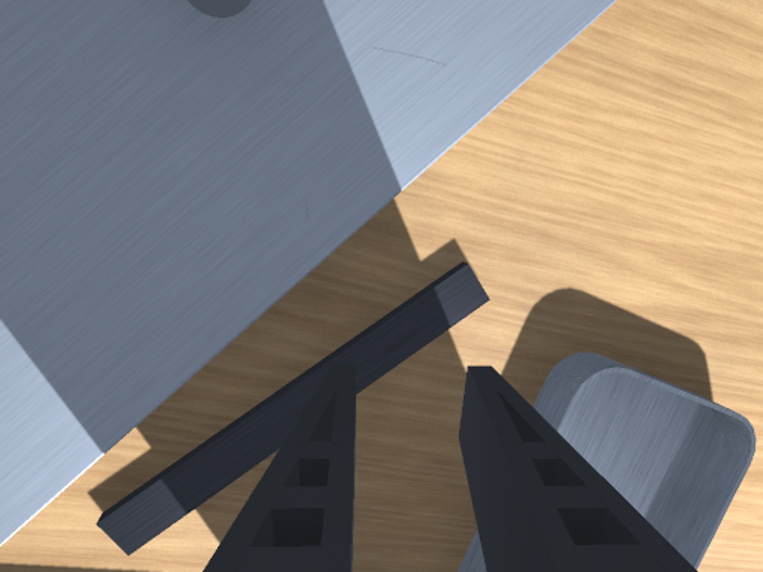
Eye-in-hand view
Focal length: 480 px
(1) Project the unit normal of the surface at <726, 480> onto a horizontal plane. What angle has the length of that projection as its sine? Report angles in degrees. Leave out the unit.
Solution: 90
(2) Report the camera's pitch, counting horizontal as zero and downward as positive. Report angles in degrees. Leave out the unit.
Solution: 75
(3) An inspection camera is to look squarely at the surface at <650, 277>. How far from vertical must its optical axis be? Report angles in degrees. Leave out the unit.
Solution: 0
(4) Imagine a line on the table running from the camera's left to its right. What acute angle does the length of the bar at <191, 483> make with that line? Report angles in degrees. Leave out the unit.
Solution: 33
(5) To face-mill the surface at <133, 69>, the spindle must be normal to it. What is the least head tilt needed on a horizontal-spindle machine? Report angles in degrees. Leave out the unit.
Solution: 90
